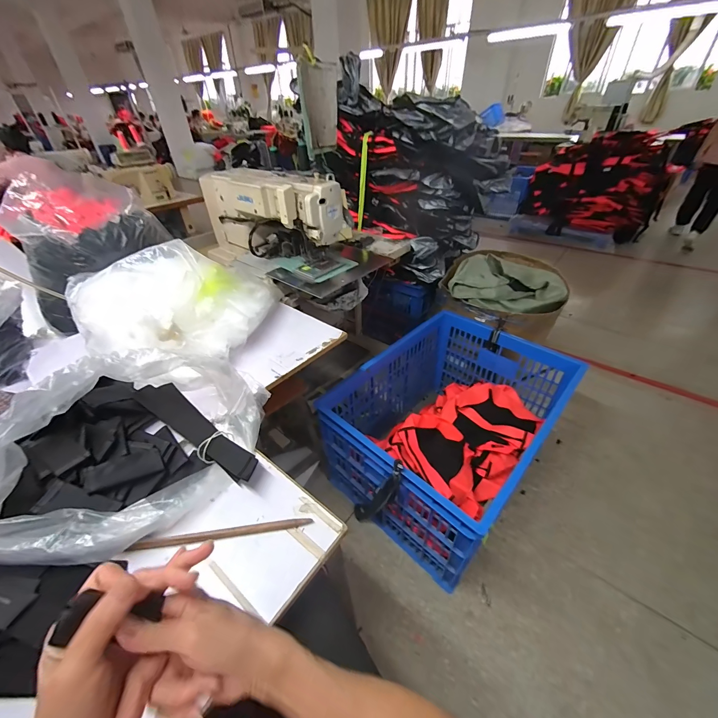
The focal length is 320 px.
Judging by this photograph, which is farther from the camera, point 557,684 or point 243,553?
point 557,684

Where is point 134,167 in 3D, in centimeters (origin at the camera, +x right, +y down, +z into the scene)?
(-140.3, -120.2, 198.2)

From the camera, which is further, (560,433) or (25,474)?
(560,433)

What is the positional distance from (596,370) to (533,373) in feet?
2.586

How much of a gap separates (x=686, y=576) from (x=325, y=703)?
4.596 feet

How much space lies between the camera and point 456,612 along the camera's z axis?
1003 mm

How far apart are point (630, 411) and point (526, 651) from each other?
4.120ft

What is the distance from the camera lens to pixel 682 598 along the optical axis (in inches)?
39.62

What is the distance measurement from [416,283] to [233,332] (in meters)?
1.160

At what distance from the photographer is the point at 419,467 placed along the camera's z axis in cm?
112.5

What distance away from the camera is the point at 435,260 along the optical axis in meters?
1.583

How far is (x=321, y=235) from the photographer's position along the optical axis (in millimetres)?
948

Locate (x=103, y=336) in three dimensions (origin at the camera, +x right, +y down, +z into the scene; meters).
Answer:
(-0.563, -0.051, 0.698)

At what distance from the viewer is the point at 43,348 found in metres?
0.829

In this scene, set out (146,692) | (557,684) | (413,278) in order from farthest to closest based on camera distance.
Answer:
(413,278) > (557,684) > (146,692)

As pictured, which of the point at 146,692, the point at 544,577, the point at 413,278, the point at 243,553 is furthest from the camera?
the point at 413,278

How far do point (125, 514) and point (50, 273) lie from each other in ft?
2.468

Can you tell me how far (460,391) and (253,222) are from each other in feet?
3.519

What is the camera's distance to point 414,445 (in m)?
1.168

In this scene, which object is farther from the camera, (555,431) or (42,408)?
(555,431)

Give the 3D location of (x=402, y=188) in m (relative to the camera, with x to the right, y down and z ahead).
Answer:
(0.206, -0.799, 1.487)

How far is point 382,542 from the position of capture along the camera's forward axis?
1.161 metres

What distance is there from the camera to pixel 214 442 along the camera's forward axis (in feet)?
1.901
